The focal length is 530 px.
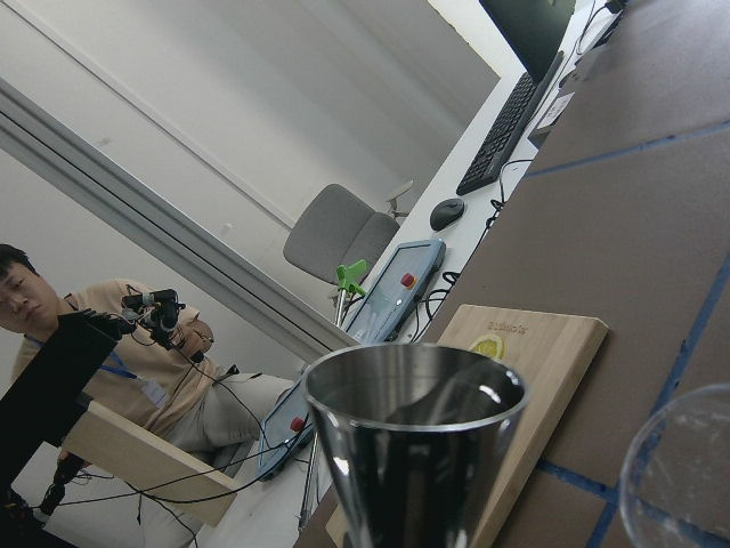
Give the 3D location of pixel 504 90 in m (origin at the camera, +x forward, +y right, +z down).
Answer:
(1.557, 0.408, -0.547)

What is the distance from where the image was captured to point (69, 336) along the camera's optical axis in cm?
113.5

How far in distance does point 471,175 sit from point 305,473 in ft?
2.519

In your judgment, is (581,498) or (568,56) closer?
(581,498)

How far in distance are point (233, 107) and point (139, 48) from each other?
0.479 m

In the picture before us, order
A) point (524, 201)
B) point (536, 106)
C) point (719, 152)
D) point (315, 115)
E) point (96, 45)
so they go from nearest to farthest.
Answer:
point (719, 152), point (524, 201), point (536, 106), point (96, 45), point (315, 115)

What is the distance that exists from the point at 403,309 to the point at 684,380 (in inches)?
27.90

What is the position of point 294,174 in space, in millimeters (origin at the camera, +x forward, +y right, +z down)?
(2700, -360, -524)

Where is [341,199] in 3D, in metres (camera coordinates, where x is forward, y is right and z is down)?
(2.342, -0.106, -0.344)

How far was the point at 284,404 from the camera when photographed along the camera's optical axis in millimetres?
1291

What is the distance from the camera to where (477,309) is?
0.666 m

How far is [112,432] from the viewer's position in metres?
1.177

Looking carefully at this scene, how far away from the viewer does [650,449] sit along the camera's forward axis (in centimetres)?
16.8

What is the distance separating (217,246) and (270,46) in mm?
2326

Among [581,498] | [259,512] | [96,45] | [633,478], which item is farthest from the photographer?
[96,45]

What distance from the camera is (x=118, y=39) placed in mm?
2403

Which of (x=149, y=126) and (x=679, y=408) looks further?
(x=149, y=126)

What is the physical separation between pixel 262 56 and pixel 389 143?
78.3 cm

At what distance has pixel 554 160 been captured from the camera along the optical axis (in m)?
0.790

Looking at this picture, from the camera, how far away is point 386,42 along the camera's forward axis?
2.503 metres

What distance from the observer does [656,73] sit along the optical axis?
710 millimetres

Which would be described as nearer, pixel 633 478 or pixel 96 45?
pixel 633 478

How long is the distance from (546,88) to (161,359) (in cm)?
134.7
